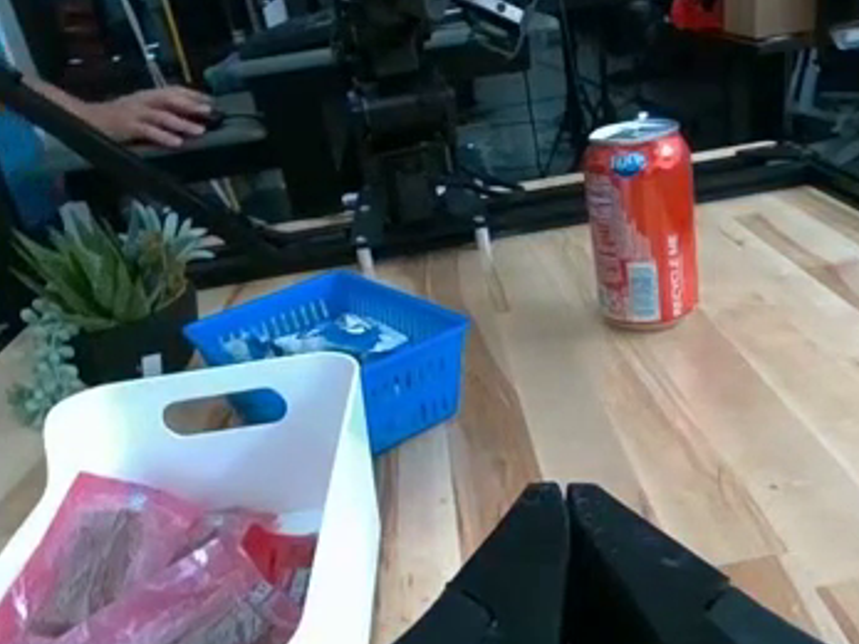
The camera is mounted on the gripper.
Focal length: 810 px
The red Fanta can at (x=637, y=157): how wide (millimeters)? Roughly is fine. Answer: About 62 mm, judging by the image.
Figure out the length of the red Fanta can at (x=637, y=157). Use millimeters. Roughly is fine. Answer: It's 126 mm long.
